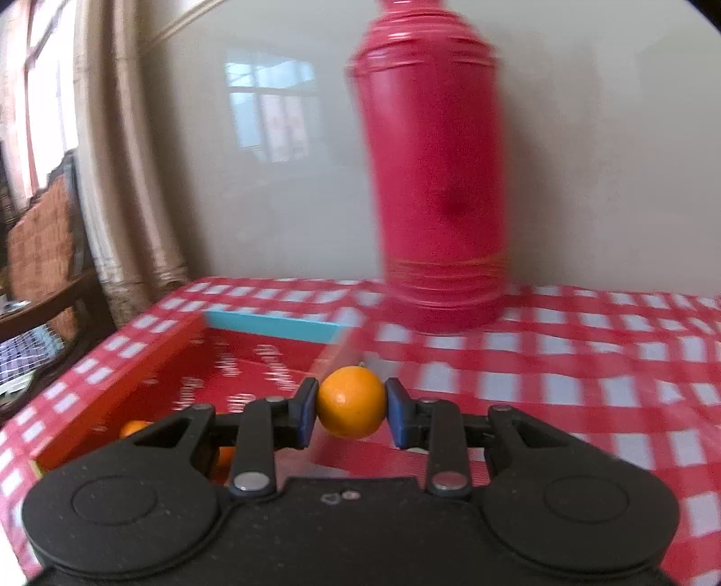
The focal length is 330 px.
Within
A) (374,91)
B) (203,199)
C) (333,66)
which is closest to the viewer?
(374,91)

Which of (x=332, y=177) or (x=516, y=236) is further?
(x=332, y=177)

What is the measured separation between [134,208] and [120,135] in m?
0.16

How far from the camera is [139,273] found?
1.913ft

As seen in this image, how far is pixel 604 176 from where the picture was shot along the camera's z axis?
0.31 meters

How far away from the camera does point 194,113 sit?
0.51m

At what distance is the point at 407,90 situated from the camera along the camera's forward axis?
0.771 ft

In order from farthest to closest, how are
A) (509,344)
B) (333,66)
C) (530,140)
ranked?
(333,66), (530,140), (509,344)

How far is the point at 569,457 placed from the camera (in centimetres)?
5.7

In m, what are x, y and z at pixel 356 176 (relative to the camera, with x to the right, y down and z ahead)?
(0.007, -0.182, 0.452)

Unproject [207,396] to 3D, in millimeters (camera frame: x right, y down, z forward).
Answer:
(-137, 86, 291)

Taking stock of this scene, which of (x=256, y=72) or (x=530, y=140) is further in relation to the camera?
(x=256, y=72)

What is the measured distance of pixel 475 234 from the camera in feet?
0.95

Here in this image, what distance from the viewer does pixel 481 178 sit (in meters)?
0.27

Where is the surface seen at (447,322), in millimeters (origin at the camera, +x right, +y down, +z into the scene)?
(95, 17, 327)

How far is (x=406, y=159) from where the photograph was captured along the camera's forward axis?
0.27 meters

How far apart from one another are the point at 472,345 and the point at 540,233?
7.94 inches

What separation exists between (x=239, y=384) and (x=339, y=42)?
45.4 cm

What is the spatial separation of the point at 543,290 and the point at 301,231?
37.0cm

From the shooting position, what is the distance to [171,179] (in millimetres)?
590

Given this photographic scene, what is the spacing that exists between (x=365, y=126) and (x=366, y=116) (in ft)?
0.04

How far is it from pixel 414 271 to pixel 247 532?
0.974 feet

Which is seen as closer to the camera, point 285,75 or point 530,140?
point 530,140
